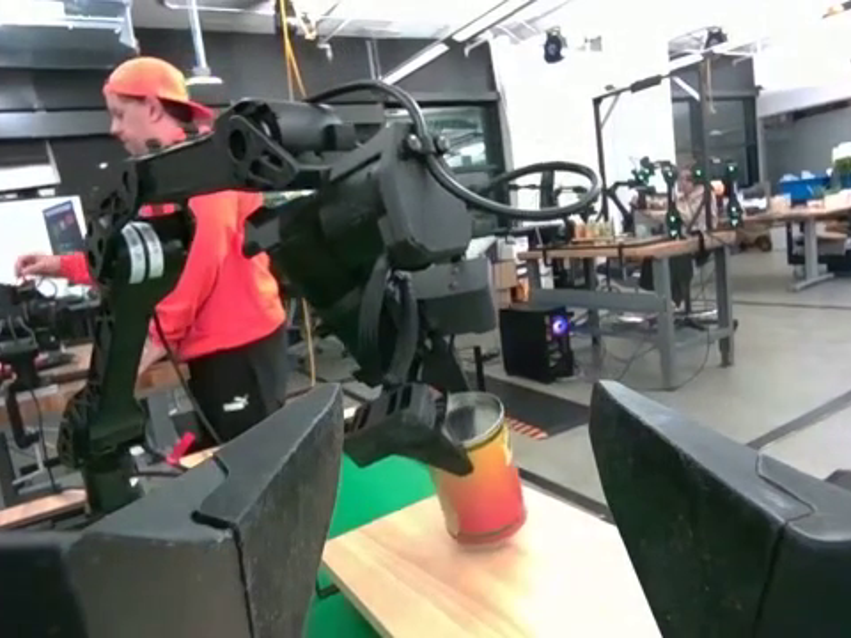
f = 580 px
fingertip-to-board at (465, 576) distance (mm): 350
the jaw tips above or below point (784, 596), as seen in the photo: above
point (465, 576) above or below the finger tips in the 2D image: below
